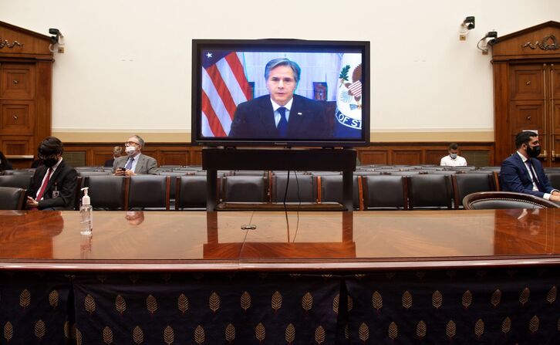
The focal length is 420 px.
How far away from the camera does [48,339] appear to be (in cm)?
110

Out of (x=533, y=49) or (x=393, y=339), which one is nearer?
(x=393, y=339)

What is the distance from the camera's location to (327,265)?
100 centimetres

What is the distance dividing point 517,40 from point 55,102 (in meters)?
10.6

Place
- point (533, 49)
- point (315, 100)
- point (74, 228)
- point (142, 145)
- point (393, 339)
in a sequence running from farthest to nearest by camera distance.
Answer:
1. point (533, 49)
2. point (142, 145)
3. point (315, 100)
4. point (74, 228)
5. point (393, 339)

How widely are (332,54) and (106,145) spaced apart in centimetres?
872

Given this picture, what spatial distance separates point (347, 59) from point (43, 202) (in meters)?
2.70

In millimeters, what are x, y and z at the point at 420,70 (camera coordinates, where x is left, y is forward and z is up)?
(-3264, 9742, 2374)

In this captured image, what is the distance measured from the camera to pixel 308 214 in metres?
1.82

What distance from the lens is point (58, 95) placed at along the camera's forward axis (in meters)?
9.55

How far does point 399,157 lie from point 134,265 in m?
9.42

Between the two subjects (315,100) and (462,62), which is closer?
(315,100)

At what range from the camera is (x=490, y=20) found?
31.8ft

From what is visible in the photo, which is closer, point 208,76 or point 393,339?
point 393,339

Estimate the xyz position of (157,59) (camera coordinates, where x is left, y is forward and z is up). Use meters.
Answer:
(2.83, 9.66, 2.62)

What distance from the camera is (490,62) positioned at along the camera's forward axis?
9680 mm

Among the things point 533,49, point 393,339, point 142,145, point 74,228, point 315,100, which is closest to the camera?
point 393,339

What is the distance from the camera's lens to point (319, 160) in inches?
81.0

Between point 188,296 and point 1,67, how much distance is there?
10.7 metres

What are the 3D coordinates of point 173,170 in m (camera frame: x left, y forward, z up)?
(1.49, 5.81, 0.02)

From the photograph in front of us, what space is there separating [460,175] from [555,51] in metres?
7.59

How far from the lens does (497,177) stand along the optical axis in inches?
165

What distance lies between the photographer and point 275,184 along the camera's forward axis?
3.93 meters
